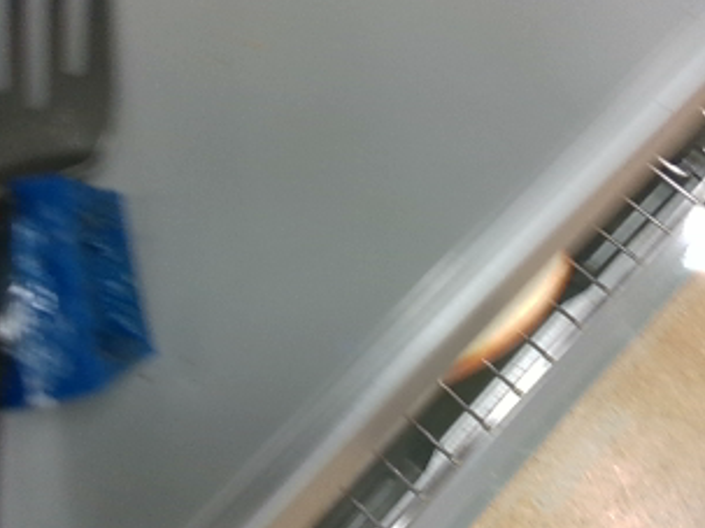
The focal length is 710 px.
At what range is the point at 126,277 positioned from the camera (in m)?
0.164

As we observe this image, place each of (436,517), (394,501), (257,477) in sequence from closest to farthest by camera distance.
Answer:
1. (257,477)
2. (394,501)
3. (436,517)

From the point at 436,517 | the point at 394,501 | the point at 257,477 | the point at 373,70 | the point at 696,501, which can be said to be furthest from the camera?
the point at 696,501

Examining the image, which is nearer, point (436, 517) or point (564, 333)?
point (564, 333)

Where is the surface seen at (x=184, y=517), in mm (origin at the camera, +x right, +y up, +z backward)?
(-37, -56, -160)

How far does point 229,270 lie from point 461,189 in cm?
6.1

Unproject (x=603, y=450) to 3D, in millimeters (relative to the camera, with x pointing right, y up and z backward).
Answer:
(138, -102, -391)

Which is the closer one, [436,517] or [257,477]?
[257,477]

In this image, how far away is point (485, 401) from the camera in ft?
0.898

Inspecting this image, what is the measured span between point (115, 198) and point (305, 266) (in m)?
0.046

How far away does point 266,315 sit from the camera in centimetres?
17.0

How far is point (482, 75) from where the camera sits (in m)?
0.183

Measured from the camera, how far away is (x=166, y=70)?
18.9 cm

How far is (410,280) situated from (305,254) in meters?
0.026

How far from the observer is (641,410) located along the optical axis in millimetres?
395

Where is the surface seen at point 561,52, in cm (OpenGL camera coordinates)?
(5.4, 5.5, -18.4)

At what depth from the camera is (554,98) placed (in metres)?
0.181

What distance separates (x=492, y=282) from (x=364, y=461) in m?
0.053

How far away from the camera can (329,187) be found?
178 millimetres

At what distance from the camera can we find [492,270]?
17.3 centimetres

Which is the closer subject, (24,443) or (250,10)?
(24,443)

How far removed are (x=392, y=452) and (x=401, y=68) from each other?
15.0 centimetres

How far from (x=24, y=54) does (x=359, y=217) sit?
0.098 m
